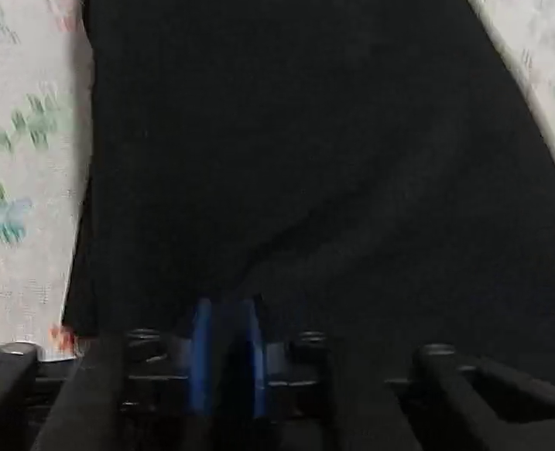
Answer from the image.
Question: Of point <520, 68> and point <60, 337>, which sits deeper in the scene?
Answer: Point <520, 68>.

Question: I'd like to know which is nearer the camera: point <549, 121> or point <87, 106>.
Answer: Point <87, 106>.

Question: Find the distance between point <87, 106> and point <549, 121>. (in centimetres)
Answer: Roughly 24.3 cm.

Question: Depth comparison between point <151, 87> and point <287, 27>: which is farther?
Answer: Point <287, 27>.

